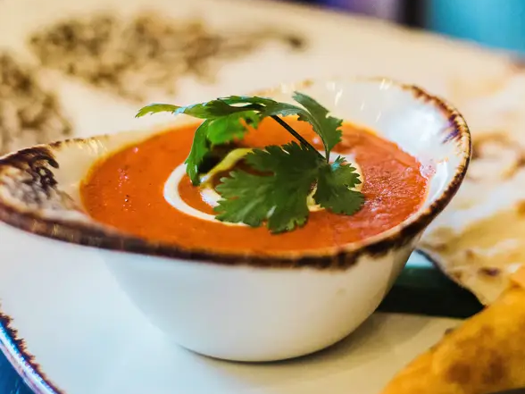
I need the length of the tomato soup located at (195, 224). Use inches.
About 3.1 inches
